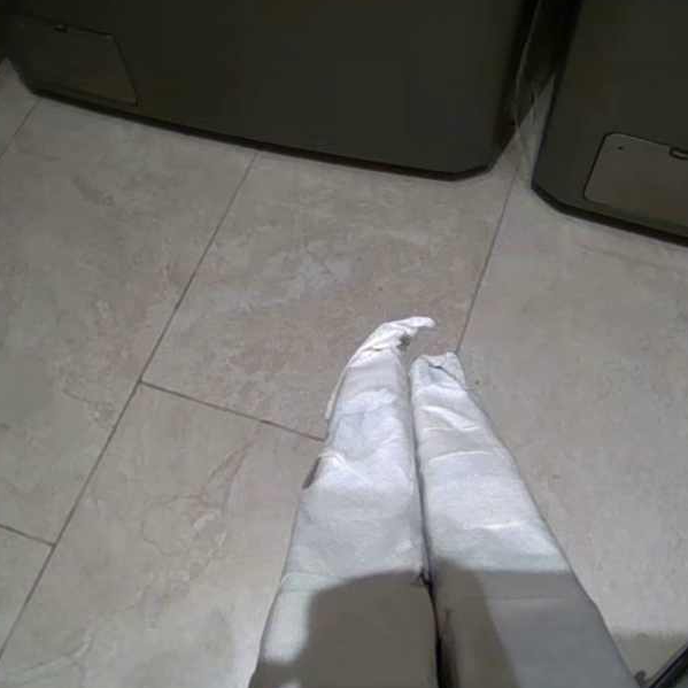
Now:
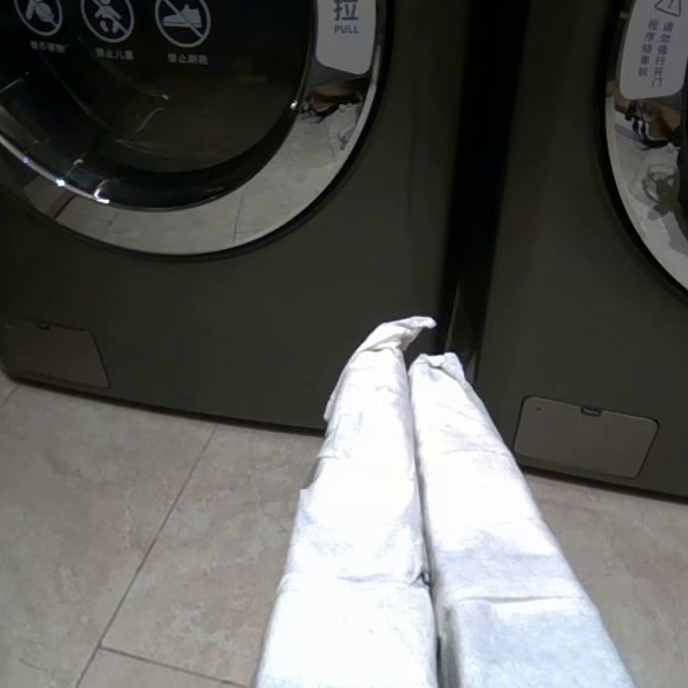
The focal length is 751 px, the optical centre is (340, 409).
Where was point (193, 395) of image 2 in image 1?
[231, 116]
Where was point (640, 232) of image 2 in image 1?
out of view
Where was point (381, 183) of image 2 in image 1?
out of view
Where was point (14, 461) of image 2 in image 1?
[42, 185]
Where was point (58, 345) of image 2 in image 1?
[79, 51]
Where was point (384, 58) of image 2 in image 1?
out of view
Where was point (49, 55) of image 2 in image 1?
out of view
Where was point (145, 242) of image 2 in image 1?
out of view
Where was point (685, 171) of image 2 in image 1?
out of view
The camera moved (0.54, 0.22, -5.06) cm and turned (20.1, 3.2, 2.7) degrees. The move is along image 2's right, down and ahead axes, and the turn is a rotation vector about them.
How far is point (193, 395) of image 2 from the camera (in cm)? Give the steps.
In image 1: (231, 116)
Lens distortion: small
Corrected for the turn = (231, 116) rotated by (-20.1, -3.2, -2.7) degrees = (189, 398)
Parallax in x = 189 − 193 = -4 px, too small to triangulate
Estimated depth ≈ 104.8 cm
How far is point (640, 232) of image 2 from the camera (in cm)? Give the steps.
In image 1: out of view, so can't triangulate
Estimated depth ≈ 71.9 cm
